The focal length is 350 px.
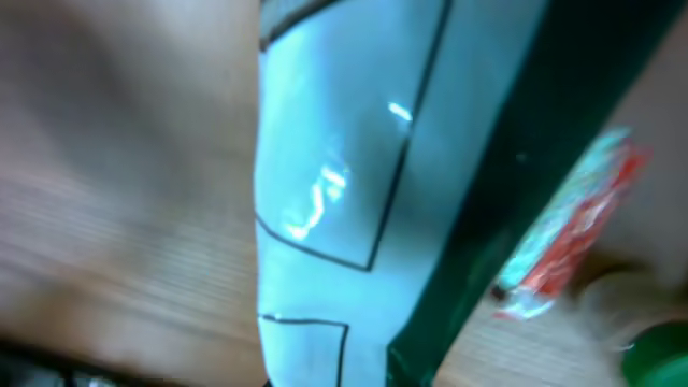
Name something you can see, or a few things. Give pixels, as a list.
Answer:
- bag (333, 161)

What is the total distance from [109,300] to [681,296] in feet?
1.658

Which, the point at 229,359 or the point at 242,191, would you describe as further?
the point at 229,359

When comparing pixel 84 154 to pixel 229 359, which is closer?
pixel 84 154

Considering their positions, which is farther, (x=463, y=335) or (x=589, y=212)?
(x=463, y=335)

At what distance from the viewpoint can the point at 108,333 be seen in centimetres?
36.9

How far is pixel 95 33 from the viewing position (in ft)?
0.845

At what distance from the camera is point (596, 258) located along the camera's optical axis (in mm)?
264

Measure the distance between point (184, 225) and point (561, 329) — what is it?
13.19 inches

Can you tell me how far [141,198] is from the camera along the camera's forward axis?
0.302 m

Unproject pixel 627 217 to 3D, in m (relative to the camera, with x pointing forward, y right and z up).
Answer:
(0.251, 0.208, -0.018)

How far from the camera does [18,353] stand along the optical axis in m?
0.386

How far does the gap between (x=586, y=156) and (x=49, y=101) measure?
1.354 feet

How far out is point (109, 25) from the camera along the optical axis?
25.4cm

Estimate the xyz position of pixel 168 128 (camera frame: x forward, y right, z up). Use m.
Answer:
(0.276, -0.137, 0.051)

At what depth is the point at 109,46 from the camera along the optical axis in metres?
0.259

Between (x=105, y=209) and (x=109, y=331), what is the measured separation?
0.149 metres

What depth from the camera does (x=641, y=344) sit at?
21.1 centimetres
